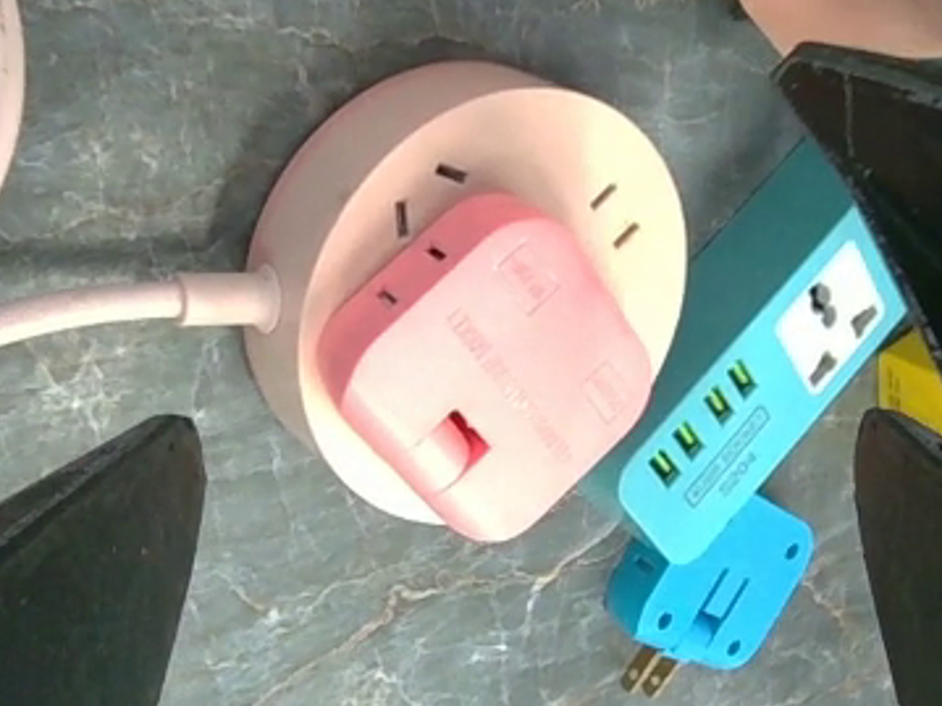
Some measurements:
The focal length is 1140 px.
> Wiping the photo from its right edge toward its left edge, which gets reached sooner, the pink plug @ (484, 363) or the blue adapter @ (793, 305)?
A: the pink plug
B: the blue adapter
B
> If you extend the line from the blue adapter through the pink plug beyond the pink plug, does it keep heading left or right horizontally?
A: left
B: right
A
